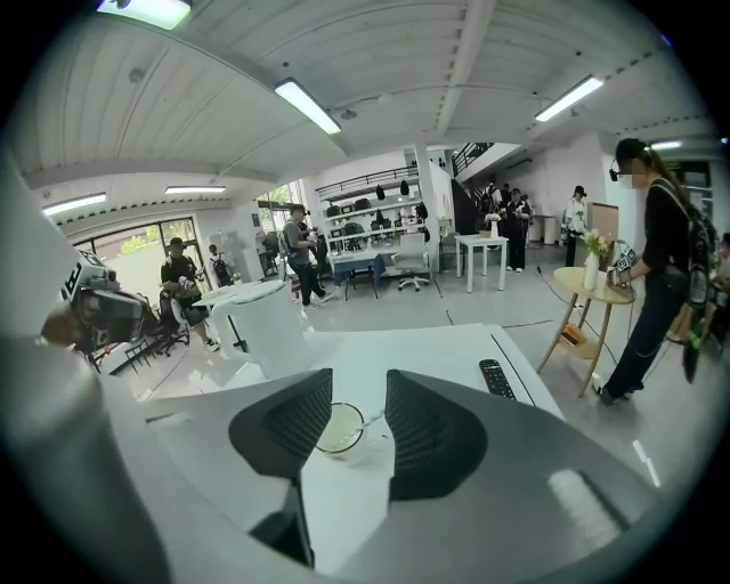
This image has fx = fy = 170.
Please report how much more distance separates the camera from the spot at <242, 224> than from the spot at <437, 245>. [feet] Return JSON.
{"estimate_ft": 4.2}
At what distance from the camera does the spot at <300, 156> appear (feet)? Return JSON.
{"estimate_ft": 9.6}
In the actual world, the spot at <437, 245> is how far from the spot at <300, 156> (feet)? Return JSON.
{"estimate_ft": 10.9}
